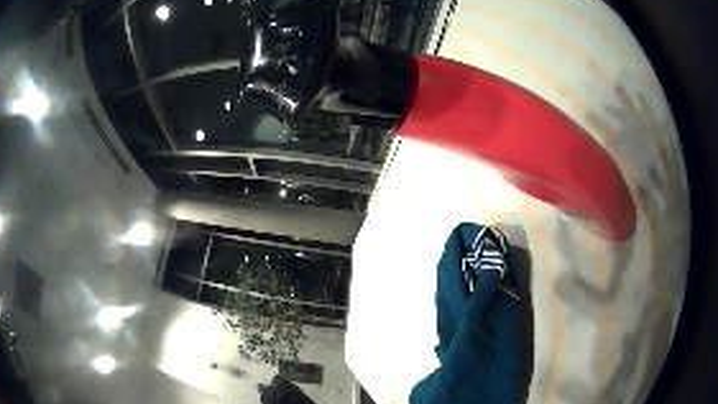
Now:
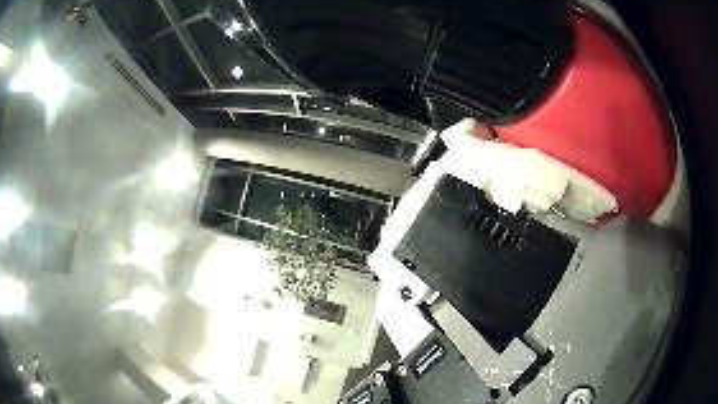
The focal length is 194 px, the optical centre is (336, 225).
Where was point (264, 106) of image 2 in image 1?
[223, 167]
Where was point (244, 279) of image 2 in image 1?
[209, 345]
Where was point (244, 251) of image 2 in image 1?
[207, 316]
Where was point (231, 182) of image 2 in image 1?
[192, 246]
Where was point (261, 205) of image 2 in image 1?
[224, 269]
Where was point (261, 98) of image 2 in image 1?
[221, 159]
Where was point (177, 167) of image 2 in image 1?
[140, 227]
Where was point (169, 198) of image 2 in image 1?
[132, 257]
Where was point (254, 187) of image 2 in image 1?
[215, 251]
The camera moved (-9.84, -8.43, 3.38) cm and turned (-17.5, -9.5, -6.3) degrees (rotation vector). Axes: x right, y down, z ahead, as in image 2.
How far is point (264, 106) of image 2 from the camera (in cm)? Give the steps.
In image 1: (223, 167)
Lens distortion: too large to triangulate
Depth: about 258.9 cm
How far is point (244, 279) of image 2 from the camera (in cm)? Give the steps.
In image 1: (209, 345)
Lens distortion: too large to triangulate
Depth: about 340.1 cm
